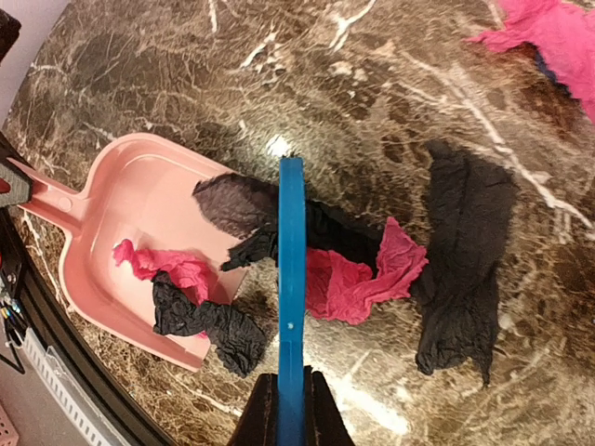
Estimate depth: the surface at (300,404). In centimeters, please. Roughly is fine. 8 cm
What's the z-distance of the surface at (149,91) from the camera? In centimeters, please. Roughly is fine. 26 cm
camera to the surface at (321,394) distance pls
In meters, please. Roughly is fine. 0.08 m
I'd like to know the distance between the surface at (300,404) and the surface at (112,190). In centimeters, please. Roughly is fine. 20 cm
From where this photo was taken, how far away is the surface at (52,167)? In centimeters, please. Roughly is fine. 30 cm
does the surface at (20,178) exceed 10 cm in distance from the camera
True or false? true
